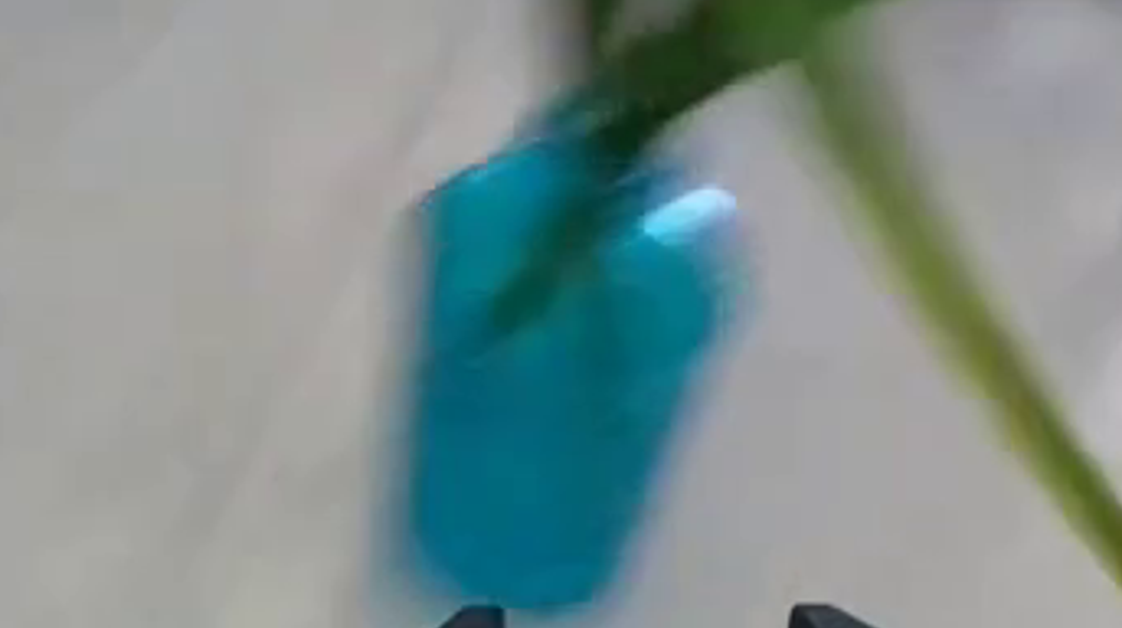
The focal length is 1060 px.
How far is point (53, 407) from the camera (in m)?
0.268
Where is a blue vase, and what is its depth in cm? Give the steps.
Pixel: (551, 400)
Endpoints: (421, 359), (695, 375)
Size in pixels = √((695 - 421)² + (375 - 359)²) = 274 px
True size ≈ 5.4 cm
Depth = focal length · true size / size in pixels = 1060 · 5.4 / 274 = 20.9 cm
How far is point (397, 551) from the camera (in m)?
0.262
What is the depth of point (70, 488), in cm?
25.4
